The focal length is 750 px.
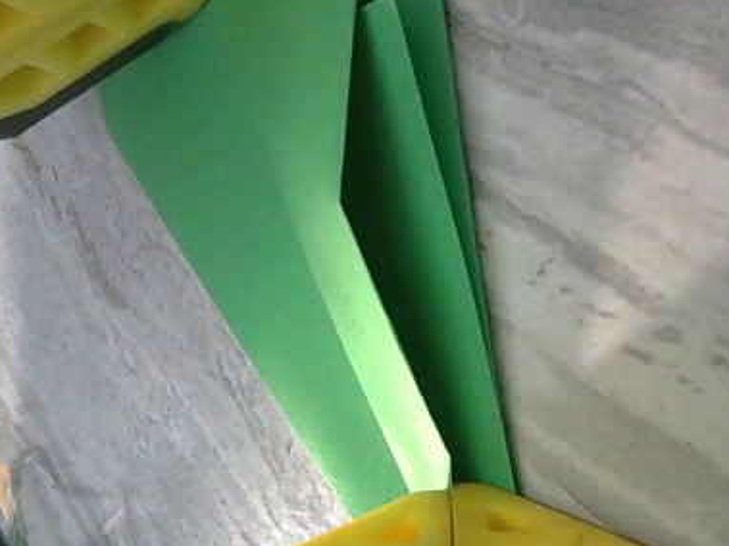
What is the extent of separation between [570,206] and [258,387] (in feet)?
0.253

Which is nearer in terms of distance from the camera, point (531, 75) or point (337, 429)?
point (531, 75)

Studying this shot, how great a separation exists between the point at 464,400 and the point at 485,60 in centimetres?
3.9

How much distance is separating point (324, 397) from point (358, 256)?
0.028 metres

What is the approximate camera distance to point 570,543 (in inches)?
2.93

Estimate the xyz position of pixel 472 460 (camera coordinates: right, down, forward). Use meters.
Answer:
(0.013, 0.022, 0.090)

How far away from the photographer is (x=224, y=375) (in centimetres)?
14.5

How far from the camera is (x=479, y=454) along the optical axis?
0.089 metres

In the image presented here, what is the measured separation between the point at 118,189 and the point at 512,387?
4.39 inches

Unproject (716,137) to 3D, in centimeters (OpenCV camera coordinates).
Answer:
(2.9, -1.1, 5.9)

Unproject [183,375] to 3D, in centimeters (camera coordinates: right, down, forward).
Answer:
(-3.7, 2.1, 16.0)

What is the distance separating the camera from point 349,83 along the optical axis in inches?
3.60

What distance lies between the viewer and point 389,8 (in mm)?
84

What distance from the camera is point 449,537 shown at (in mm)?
78

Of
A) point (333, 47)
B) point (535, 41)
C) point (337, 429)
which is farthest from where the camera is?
point (337, 429)

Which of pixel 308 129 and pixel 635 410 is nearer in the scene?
pixel 635 410

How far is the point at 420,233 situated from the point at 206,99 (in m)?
0.052

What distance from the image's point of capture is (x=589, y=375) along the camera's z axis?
76 millimetres

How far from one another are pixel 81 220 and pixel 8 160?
2.25 inches

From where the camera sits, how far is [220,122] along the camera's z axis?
0.393 ft

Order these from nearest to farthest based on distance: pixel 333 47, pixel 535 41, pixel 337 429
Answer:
1. pixel 535 41
2. pixel 333 47
3. pixel 337 429

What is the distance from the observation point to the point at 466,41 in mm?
79
